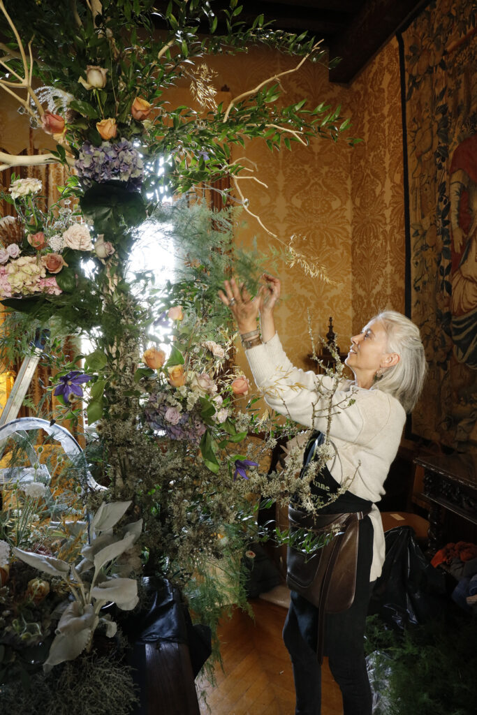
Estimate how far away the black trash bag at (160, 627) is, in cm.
98.6
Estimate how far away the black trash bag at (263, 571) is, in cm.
295.7
